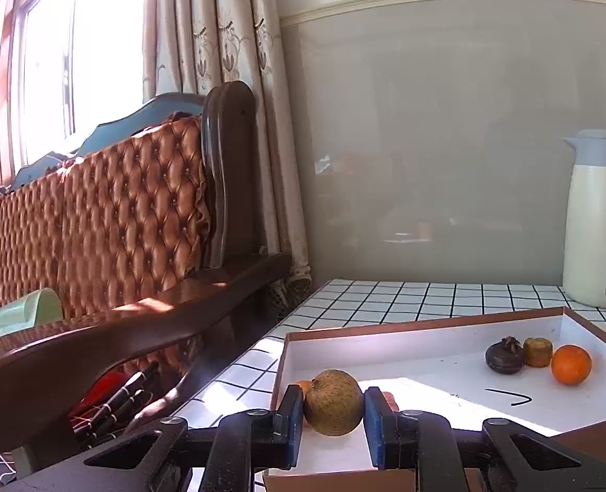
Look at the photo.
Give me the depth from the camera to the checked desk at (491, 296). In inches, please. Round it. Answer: about 23 in
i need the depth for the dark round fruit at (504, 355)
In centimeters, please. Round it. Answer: about 34 cm
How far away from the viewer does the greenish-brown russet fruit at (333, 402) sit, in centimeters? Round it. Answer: about 13 cm
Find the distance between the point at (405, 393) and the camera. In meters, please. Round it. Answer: about 0.34 m
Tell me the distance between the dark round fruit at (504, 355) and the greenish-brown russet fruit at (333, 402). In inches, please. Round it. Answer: about 11 in
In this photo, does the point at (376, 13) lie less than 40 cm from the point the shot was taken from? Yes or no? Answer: no
